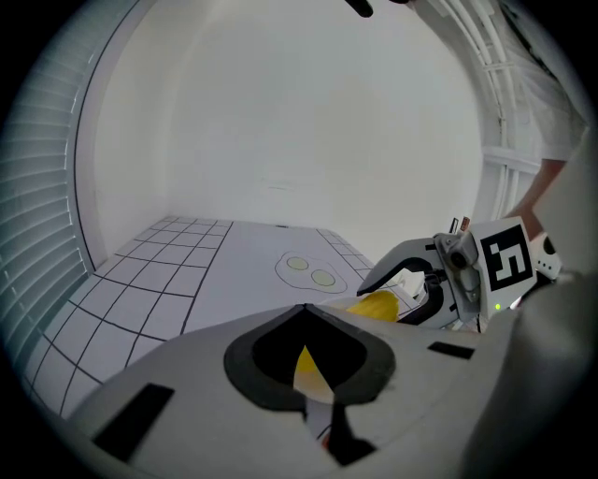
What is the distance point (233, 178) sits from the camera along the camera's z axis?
15.14 inches

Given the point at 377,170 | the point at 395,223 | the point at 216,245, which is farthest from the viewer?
the point at 395,223

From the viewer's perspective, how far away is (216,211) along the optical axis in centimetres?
40.7

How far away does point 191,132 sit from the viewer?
0.291 metres

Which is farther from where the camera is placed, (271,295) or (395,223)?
(395,223)

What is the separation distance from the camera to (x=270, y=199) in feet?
1.448

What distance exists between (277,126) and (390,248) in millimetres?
748

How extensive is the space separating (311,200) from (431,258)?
1.316 ft

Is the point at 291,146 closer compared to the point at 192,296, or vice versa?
the point at 192,296

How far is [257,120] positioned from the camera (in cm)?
33.2

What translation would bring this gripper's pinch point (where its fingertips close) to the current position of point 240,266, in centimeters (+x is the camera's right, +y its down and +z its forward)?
(-11.5, -0.4, 13.0)

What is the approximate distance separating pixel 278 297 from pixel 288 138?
430mm

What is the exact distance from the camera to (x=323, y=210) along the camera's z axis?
504 millimetres

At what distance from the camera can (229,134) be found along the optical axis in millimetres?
329

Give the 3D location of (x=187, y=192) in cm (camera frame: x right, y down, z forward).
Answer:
(-34.7, -14.3, 35.5)

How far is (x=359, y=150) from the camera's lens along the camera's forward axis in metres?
0.443

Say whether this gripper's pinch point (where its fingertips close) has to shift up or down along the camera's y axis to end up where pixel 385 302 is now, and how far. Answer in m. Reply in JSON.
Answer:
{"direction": "down", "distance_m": 0.026}

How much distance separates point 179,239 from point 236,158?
273 mm

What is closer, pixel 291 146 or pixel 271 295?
pixel 271 295

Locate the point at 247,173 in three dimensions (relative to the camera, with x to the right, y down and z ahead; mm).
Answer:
(-160, -197, 391)

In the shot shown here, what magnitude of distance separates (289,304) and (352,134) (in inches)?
21.72

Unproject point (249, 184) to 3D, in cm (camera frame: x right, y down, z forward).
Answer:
(-15.7, -16.6, 40.5)

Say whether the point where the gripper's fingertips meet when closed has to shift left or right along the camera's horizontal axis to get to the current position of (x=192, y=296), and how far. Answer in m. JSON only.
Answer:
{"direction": "left", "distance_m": 0.151}

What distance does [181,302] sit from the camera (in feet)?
0.451

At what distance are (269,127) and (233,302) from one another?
1.485ft

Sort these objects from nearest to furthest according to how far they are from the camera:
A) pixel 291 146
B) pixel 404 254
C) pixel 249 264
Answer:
pixel 404 254
pixel 249 264
pixel 291 146

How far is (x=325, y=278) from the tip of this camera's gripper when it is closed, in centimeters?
16.0
